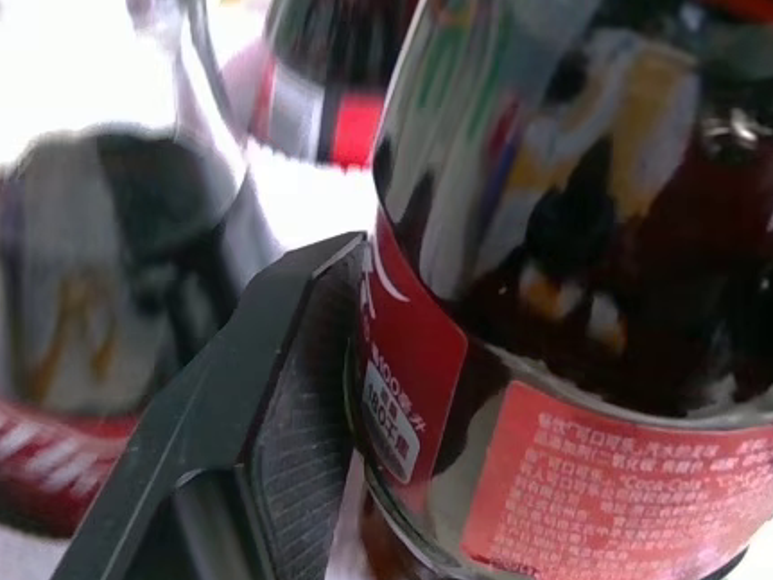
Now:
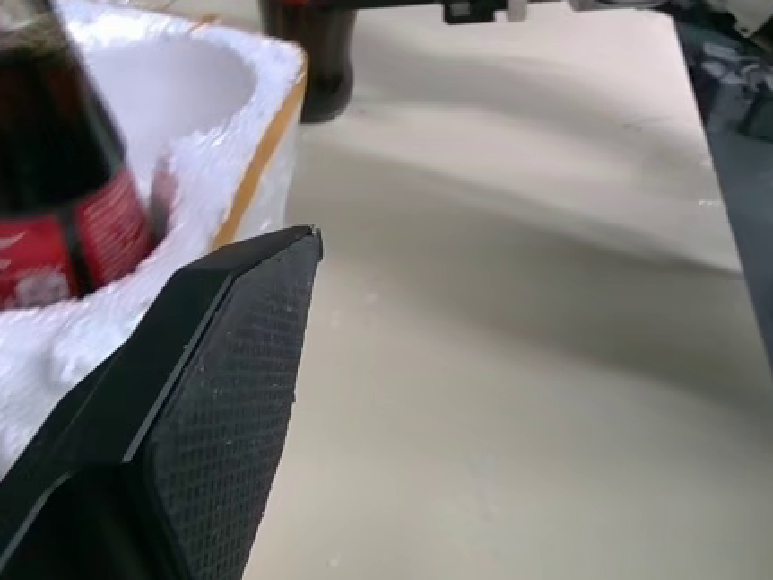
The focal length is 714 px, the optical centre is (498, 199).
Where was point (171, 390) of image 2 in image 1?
on the gripper
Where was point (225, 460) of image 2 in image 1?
on the gripper
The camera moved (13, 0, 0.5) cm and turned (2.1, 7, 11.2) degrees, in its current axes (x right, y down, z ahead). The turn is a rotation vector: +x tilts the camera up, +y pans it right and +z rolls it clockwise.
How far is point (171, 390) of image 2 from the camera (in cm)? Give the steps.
In image 1: it moves with the camera, so can't triangulate
Estimated depth ≈ 6.1 cm
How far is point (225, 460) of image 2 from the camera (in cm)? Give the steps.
In image 1: it moves with the camera, so can't triangulate
Estimated depth ≈ 6.9 cm
